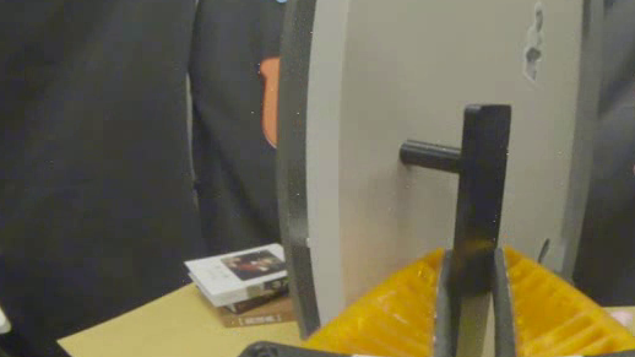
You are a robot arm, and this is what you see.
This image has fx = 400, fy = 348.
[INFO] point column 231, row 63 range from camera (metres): 1.131
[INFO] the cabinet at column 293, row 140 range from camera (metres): 0.524
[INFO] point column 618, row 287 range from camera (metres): 0.866
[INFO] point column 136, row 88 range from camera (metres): 1.053
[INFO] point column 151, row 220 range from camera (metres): 1.177
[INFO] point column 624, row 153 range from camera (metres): 0.773
